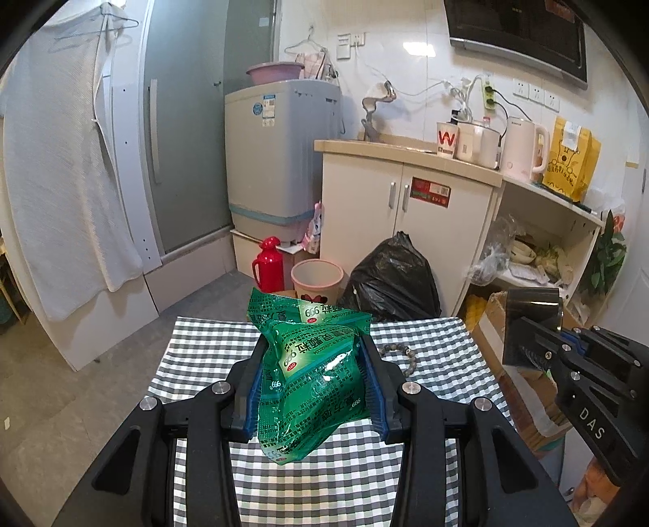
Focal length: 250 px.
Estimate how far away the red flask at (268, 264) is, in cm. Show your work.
Physical size ≈ 15.3 cm
Edges: (251, 265), (283, 264)
Size in the image = sqrt((283 - 251)^2 + (265 - 264)^2) = 32 px
Depth = focal length * physical size / size in the image = 250 * 15.3 / 32 = 119.5 cm
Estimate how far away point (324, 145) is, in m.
0.921
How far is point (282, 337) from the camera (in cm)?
10.4
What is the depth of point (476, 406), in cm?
6.2
